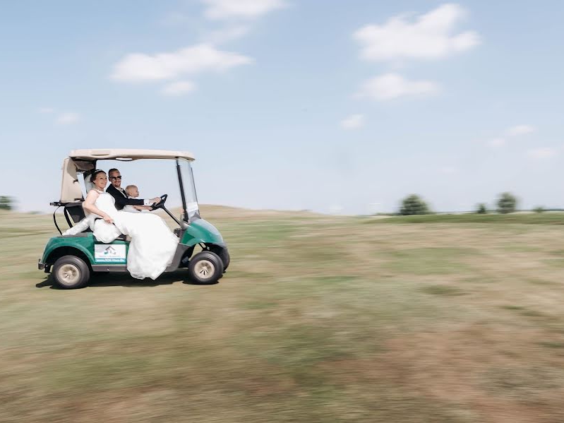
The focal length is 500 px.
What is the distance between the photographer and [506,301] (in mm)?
6275

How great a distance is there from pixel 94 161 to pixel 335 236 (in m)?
7.20

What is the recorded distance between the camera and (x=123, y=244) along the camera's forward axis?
24.5 feet

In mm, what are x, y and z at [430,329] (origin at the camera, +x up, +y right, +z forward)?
(-1206, 1516, 5118)

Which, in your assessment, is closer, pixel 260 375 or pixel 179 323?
pixel 260 375

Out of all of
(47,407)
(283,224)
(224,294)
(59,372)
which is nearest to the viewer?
(47,407)

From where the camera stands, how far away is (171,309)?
6147 mm

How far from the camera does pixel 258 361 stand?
4257mm

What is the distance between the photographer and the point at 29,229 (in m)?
19.0

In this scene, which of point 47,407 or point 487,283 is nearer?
point 47,407

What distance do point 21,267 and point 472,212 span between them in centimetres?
1724

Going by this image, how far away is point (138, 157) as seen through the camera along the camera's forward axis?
24.9 feet

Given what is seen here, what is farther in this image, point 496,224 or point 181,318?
point 496,224

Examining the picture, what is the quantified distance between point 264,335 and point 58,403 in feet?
6.64

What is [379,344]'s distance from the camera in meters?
4.66

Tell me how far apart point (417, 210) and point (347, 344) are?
78.2ft

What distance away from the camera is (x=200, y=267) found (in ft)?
24.8

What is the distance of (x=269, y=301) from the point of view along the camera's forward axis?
6347 mm

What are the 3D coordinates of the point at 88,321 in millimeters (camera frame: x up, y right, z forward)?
(-1257, -2206, 5695)

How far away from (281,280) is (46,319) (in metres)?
3.36

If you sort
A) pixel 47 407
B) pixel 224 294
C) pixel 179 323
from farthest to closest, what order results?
1. pixel 224 294
2. pixel 179 323
3. pixel 47 407

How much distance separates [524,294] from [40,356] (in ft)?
19.1

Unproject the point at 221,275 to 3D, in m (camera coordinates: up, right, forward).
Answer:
(-0.99, -0.93, 7.66)
